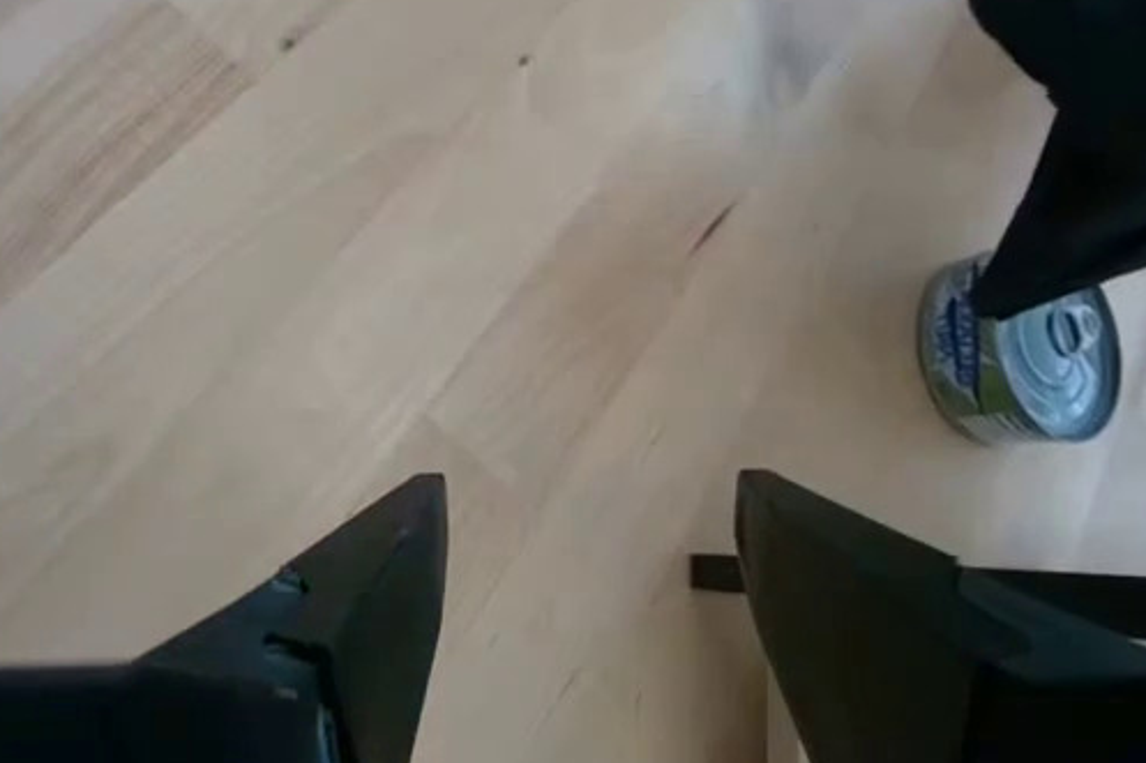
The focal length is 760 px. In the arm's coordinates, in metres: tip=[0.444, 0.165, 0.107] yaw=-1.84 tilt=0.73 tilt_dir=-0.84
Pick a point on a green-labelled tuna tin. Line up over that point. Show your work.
Green-labelled tuna tin: at (1022, 372)
Spot straight below the gripper: (388, 529)
Offset right in the image ≈ 0.237 m
Offset up in the image ≈ 0.061 m
Image right, in the arm's axes = (cos(yaw), sin(yaw)) = (cos(-1.84), sin(-1.84)) = (-0.266, -0.964)
Image up, in the arm's axes = (-sin(yaw), cos(yaw)) = (0.964, -0.266)
Move = offset right · image right + offset up · image up = 0.237 · (-0.266, -0.964) + 0.061 · (0.964, -0.266) = (-0.004, -0.245) m
Goal = tip + move = (0.444, 0.165) + (-0.004, -0.245) = (0.440, -0.080) m
Distance to move = √((-0.004)² + (-0.245)²) = 0.245 m
Lined up to begin with (within 0.02 m)? 0.245 ≥ 0.02, so no
